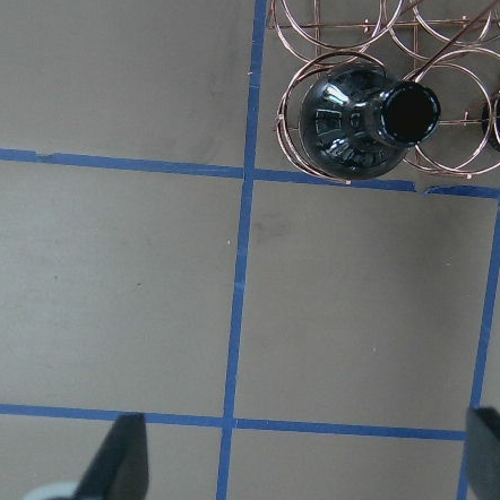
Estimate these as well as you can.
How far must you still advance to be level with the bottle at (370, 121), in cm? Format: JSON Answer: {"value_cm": 8.8}
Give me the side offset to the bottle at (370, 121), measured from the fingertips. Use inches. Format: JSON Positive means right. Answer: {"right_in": 1.4}
